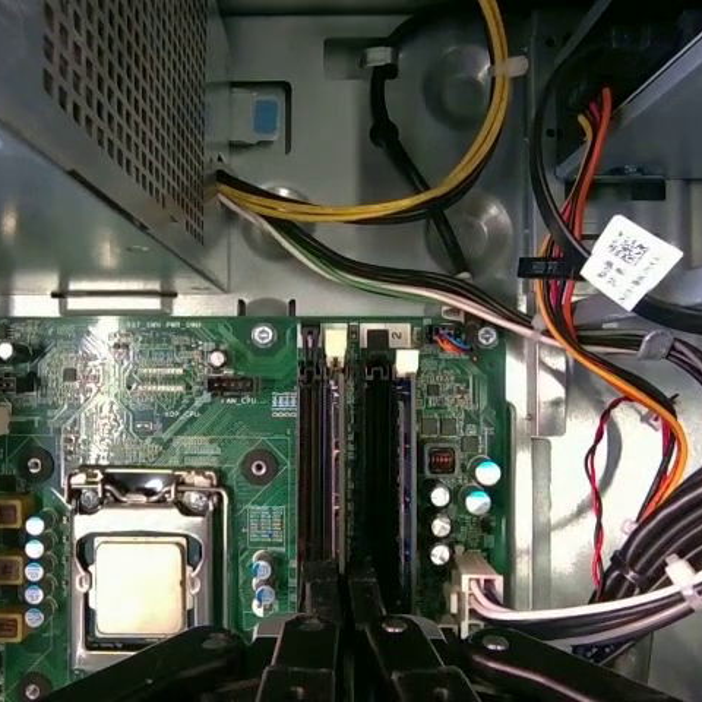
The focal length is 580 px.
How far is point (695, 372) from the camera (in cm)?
15.2
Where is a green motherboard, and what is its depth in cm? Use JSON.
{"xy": [72, 490], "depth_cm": 18.8}
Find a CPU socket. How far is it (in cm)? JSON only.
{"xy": [151, 578], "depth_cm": 18.4}
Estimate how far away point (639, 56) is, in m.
0.129
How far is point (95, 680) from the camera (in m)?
0.086
